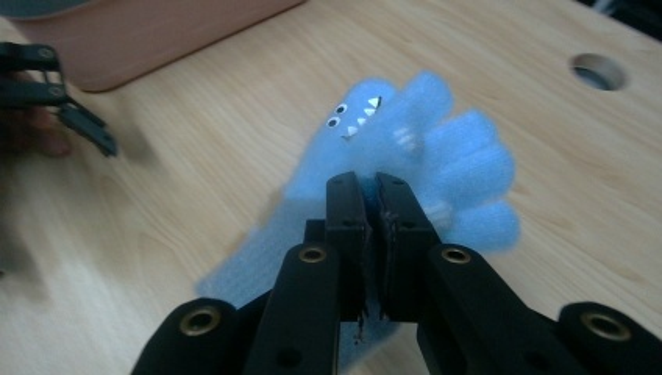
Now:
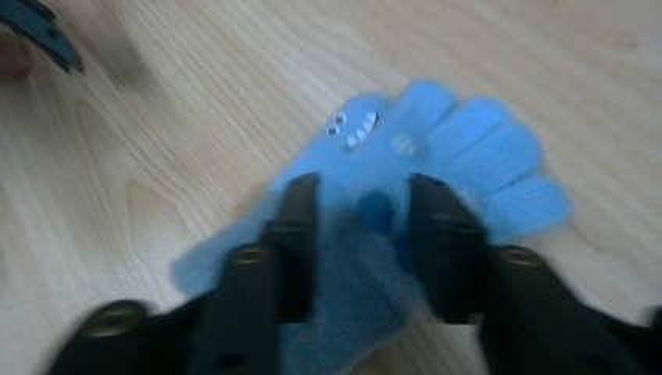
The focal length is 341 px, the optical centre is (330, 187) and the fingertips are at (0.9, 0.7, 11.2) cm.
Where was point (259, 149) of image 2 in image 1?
[233, 213]
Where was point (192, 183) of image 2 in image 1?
[187, 236]
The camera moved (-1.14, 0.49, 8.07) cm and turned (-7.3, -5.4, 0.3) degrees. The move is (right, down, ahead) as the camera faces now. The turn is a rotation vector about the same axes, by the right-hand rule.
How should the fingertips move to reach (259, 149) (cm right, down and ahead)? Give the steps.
In image 1: (233, 213)
Lens distortion: small
Corrected for the turn = (233, 213) rotated by (7.3, 5.4, -0.3) degrees = (267, 170)
Parallax in y = 170 − 149 = 21 px
Pixels from centre = 170 − 187 = -17 px
Depth = (focal length × move down − pixels from centre × move ahead) / parallax = (341 × 0.49 − (-17) × 8.07) / 21 = (167.09 − (-137.19)) / 21 = 304.28 / 21 = 14.5 cm
Right of the camera = (x − centre x) × depth / focal length = (259 − 330) × 14.5 / 341 = -3.0 cm
Down from the camera = (y − centre y) × depth / focal length = (149 − 187) × 14.5 / 341 = -1.6 cm
From the fingertips = (right, down, depth) − fingertips = (-3.0, -1.6, 14.5) − (0.9, 0.7, 11.2) = (-3.9, -2.3, 3.3) cm
Between the fingers? no
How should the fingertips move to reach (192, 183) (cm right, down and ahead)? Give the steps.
In image 1: (187, 236)
Lens distortion: small
Corrected for the turn = (187, 236) rotated by (7.3, 5.4, -0.3) degrees = (225, 192)
Parallax in x = 225 − 192 = 33 px
Pixels from centre = 225 − 330 = -105 px
Depth = (focal length × move right − pixels from centre × move ahead) / parallax = (341 × (-1.14) − (-105) × 8.07) / 33 = (-388.74 − (-847.35)) / 33 = 458.61 / 33 = 13.9 cm
Right of the camera = (x − centre x) × depth / focal length = (192 − 330) × 13.9 / 341 = -5.6 cm
Down from the camera = (y − centre y) × depth / focal length = (183 − 187) × 13.9 / 341 = -0.2 cm
From the fingertips = (right, down, depth) − fingertips = (-5.6, -0.2, 13.9) − (0.9, 0.7, 11.2) = (-6.5, -0.9, 2.7) cm
Between the fingers? no
